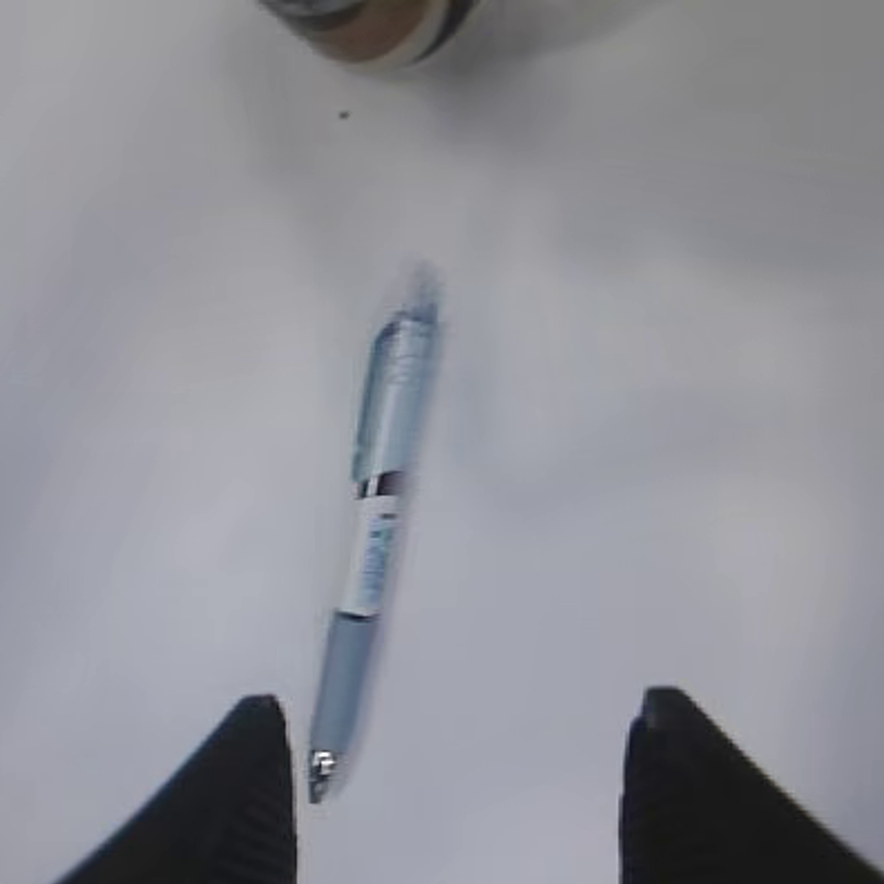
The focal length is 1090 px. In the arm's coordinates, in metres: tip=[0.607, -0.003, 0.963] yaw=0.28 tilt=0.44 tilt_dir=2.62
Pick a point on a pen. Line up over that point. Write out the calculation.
Pen: pixel (376, 550)
Spot straight below the gripper: (645, 519)
Gap right in the picture ≈ -0.070 m
Gap up in the picture ≈ -0.010 m
Picture right, in the arm's axes = (cos(yaw), sin(yaw)) = (cos(0.28), sin(0.28)) = (0.961, 0.276)
Picture up, in the arm's axes = (-sin(yaw), cos(yaw)) = (-0.276, 0.961)
Move = gap right · picture right + gap up · picture up = -0.070 · (0.961, 0.276) + (-0.010) · (-0.276, 0.961) = (-0.065, -0.029) m
New position = tip + move = (0.607, -0.003) + (-0.065, -0.029) = (0.542, -0.032) m
Distance to move = √((-0.065)² + (-0.029)²) = 0.071 m
Already lined up (within 0.02 m)? 0.071 ≥ 0.02, so no
